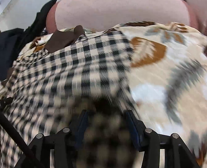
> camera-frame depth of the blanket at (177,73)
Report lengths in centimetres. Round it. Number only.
16
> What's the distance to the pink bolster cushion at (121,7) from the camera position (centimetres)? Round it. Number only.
28
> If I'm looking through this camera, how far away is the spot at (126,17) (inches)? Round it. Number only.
12
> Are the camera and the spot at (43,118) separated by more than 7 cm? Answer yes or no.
yes
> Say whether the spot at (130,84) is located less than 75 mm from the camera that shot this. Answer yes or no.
no
